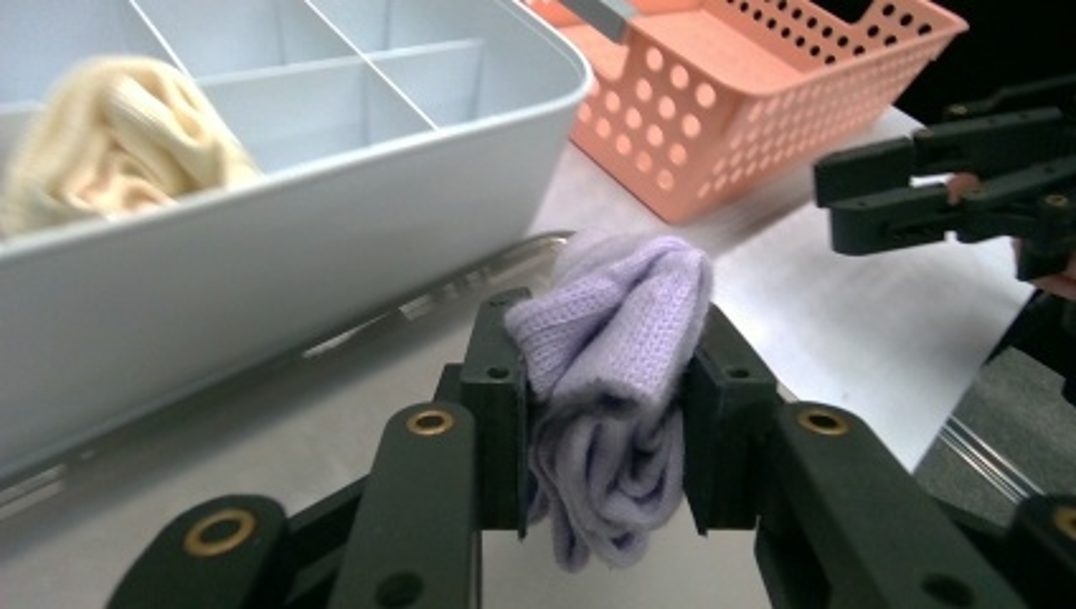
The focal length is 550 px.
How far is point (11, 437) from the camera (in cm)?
13.5
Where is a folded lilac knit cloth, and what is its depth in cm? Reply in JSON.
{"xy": [615, 343], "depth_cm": 8.0}
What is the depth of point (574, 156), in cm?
30.5
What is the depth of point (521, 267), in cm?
23.7
